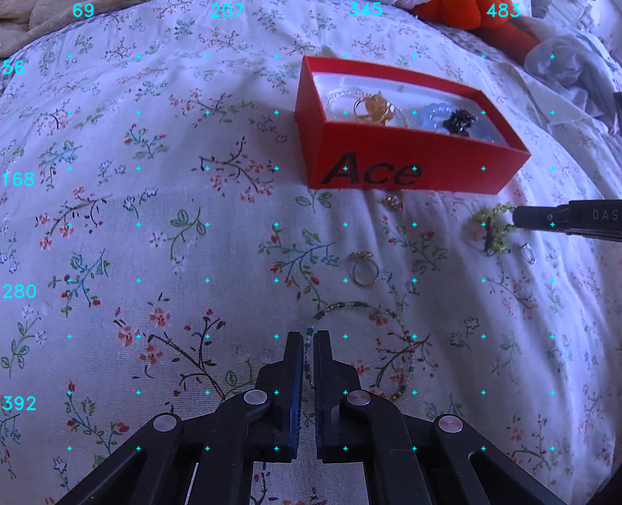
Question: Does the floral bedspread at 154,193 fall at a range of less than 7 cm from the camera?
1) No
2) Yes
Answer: 1

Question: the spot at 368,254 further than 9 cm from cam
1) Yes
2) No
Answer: 1

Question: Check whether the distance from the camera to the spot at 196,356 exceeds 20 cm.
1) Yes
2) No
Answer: 2

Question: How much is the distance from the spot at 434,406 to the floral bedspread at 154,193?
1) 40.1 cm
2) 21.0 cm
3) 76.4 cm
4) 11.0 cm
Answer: 2

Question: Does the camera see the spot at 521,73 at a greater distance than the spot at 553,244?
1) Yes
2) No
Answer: 1

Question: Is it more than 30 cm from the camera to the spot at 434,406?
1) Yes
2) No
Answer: 2

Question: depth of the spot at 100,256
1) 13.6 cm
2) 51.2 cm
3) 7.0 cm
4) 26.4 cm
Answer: 1

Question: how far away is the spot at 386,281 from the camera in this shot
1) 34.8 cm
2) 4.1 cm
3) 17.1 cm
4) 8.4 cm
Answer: 3

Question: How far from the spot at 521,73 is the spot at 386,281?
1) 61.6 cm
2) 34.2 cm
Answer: 1

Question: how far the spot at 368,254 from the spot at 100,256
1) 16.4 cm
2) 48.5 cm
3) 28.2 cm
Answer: 1

